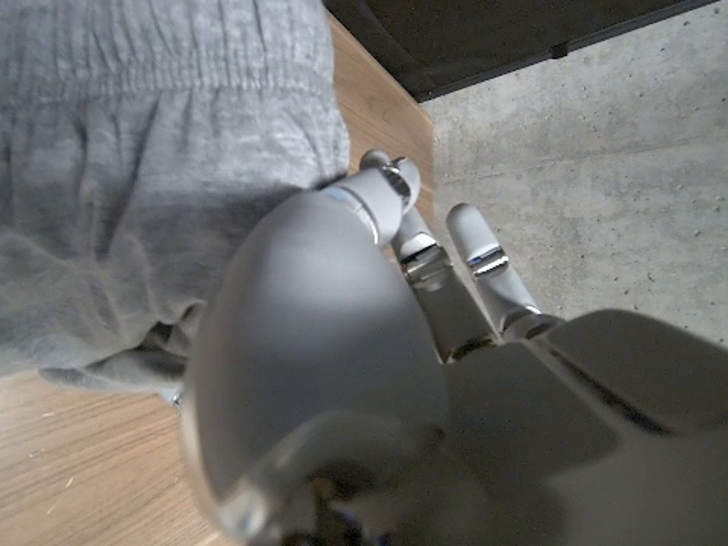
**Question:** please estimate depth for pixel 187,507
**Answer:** approx. 296 millimetres

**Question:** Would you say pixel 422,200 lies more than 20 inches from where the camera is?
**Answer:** yes

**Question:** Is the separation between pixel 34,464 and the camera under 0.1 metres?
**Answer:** no

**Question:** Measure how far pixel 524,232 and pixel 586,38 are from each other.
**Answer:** approx. 331 millimetres

